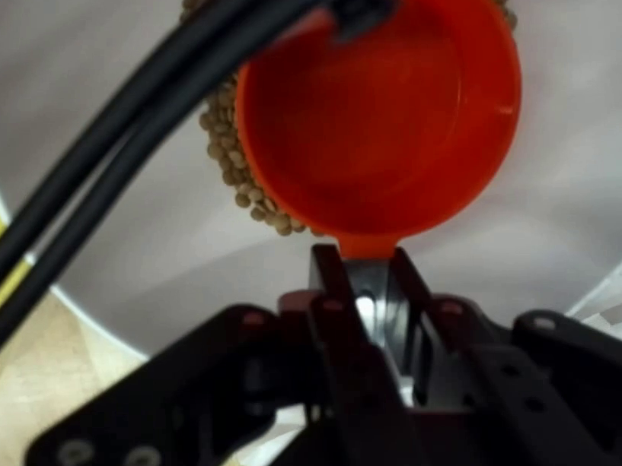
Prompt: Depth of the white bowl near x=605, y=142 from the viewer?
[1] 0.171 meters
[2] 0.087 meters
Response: [1]

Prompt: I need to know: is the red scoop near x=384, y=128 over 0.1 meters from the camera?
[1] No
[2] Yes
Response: [2]

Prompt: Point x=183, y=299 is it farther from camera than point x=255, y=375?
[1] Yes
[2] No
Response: [1]

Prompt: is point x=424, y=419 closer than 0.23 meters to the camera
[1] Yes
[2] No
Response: [1]

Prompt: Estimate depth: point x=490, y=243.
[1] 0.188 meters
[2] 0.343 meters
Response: [1]

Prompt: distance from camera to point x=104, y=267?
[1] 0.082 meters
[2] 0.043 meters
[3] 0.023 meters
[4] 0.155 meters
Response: [4]

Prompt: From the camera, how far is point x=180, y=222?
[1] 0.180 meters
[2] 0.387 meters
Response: [1]

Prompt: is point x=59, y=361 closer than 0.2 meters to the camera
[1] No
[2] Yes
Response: [1]

